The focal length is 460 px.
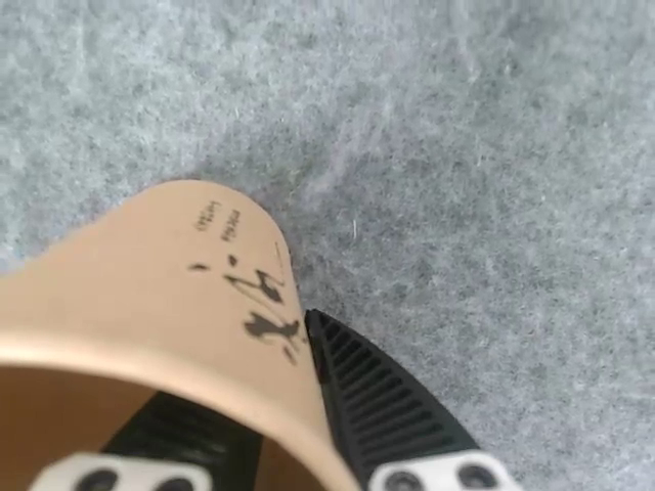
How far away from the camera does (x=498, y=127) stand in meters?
0.142

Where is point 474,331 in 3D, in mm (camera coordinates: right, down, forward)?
(44, 28, 149)

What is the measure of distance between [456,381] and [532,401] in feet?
0.090

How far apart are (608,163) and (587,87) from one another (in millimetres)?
24

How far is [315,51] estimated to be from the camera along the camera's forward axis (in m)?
0.135

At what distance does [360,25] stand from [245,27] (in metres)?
0.033

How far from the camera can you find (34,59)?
12.8 cm

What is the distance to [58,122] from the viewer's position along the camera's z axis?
5.13 inches

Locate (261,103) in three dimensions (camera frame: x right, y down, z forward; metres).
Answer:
(-0.022, -0.042, 0.135)

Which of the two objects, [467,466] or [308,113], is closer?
[467,466]

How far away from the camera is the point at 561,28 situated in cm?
14.0

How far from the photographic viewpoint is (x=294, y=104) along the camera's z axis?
0.136 meters

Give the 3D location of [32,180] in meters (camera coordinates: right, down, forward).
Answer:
(-0.086, -0.019, 0.131)

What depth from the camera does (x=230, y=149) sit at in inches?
5.34

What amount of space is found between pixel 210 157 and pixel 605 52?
124mm

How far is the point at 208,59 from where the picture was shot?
5.23 inches

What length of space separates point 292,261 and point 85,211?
6.1cm

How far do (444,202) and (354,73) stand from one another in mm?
47

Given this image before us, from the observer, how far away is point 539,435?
0.510 ft

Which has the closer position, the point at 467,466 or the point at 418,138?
the point at 467,466

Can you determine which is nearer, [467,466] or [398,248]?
[467,466]
